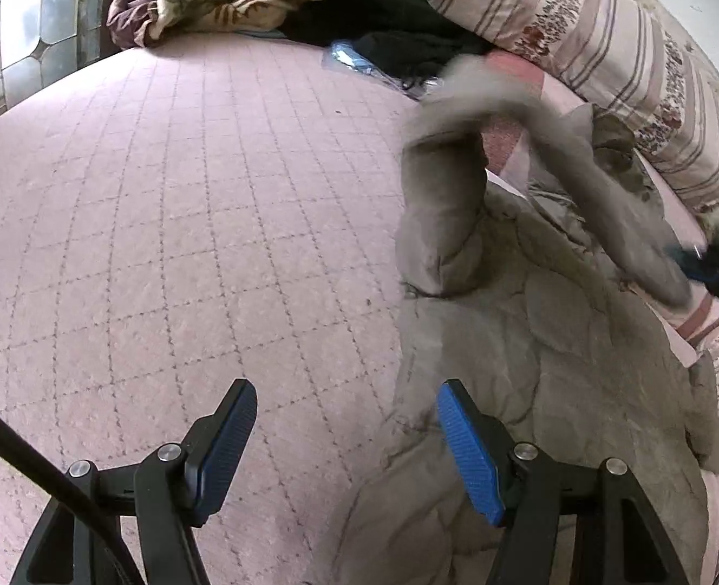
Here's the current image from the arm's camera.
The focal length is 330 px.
Query: Estimate depth: the spot at pixel (396,501).
A: 12 cm B: 6 cm
Result: A: 12 cm
Query: Estimate depth: the spot at pixel (146,434).
A: 12 cm B: 8 cm C: 26 cm D: 18 cm
Result: A: 12 cm
Query: Estimate depth: the spot at pixel (259,205).
A: 23 cm B: 147 cm C: 79 cm D: 43 cm
Result: A: 23 cm
